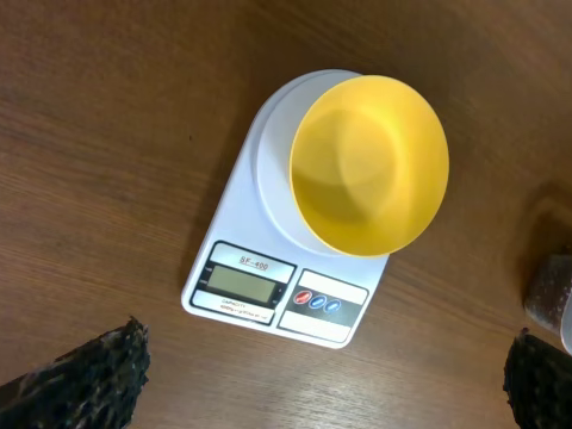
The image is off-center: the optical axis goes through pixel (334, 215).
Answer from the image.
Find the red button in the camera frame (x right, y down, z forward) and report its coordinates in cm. -2.6, 6.9, 32.1
